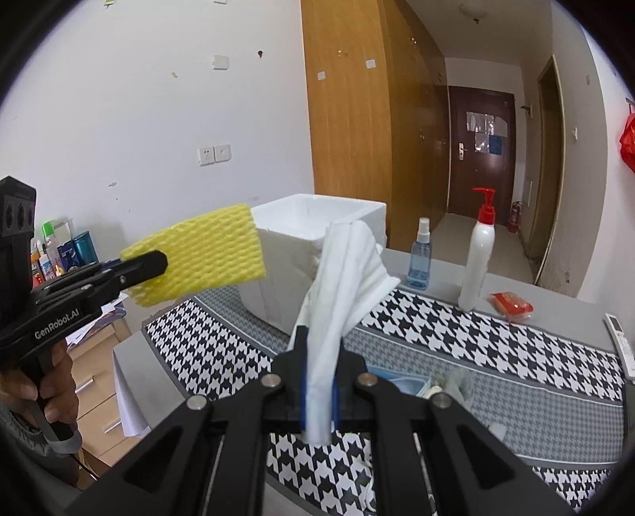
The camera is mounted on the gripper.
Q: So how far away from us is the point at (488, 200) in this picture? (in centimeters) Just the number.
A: 28.2
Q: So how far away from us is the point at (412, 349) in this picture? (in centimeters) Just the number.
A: 30.0
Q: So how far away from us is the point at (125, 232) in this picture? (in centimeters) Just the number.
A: 78.8
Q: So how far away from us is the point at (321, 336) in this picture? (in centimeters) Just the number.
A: 9.4
